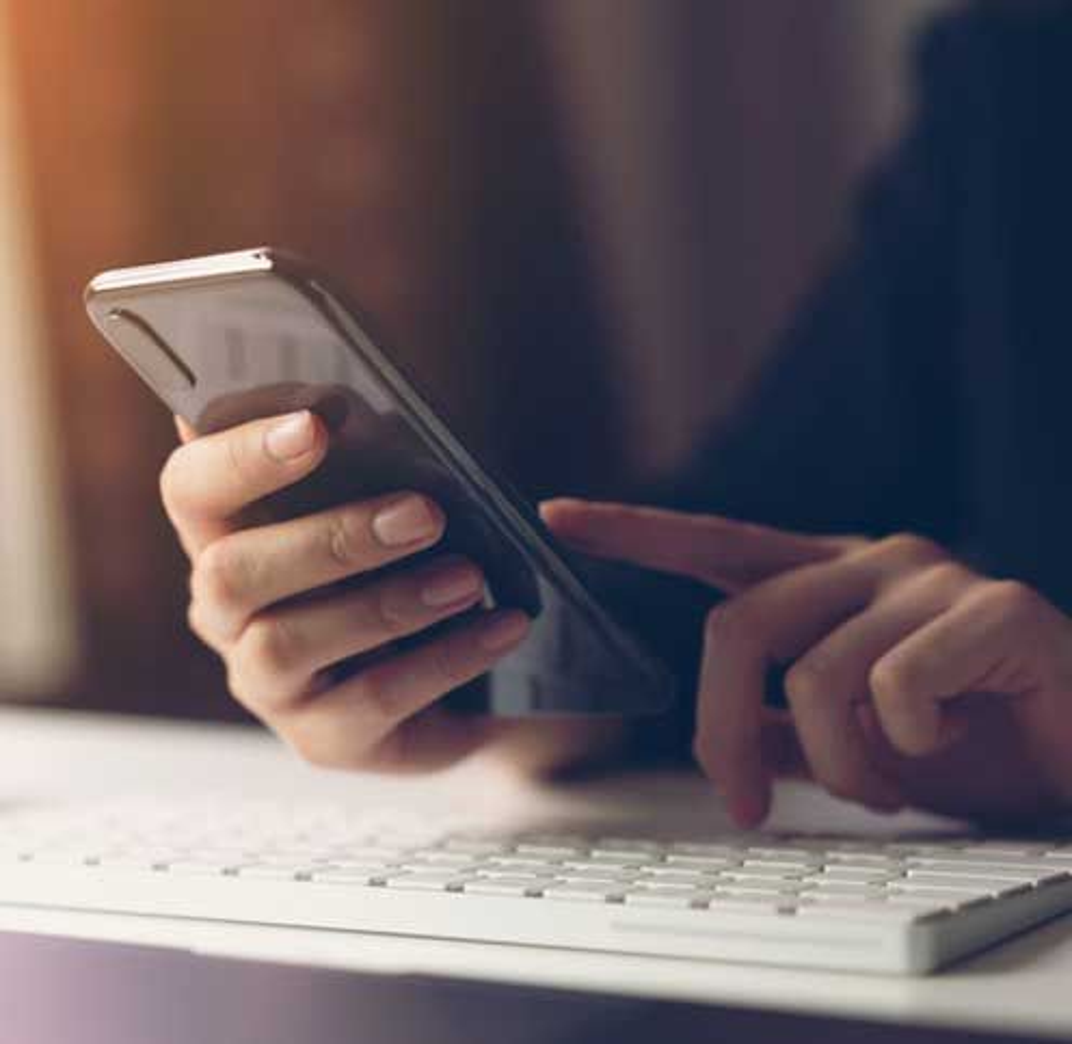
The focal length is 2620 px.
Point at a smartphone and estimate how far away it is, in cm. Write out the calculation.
Position in the image: (372, 448)
Endpoints: (143, 266), (658, 712)
Span in the image = √((658 - 143)² + (712 - 266)²) = 681 px
Real span ≈ 15.7 cm
Depth = focal length × real span / span in the image = 2620 × 15.7 / 681 = 60.4 cm
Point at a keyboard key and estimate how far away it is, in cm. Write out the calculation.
Position in the image: (867, 913)
Endpoints: (796, 911), (943, 915)
Span in the image = √((943 - 796)² + (915 - 911)²) = 147 px
Real span ≈ 2.8 cm
Depth = focal length × real span / span in the image = 2620 × 2.8 / 147 = 49.9 cm
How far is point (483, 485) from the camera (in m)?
0.596
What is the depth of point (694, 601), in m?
0.908
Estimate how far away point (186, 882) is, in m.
0.573
